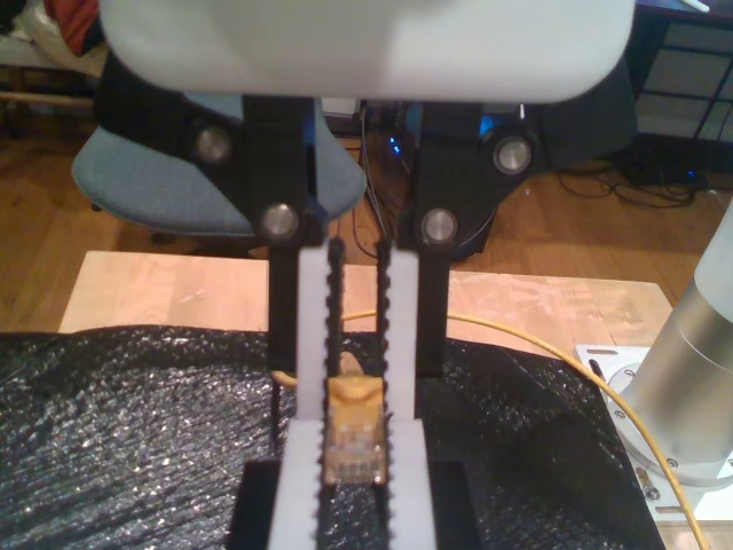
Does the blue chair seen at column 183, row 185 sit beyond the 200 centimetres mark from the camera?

no

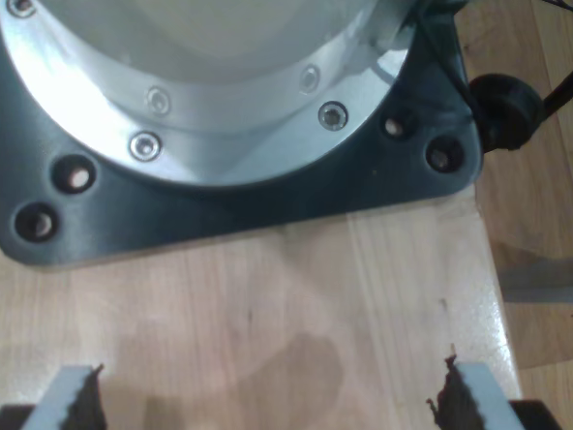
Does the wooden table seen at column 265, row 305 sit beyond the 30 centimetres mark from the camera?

no

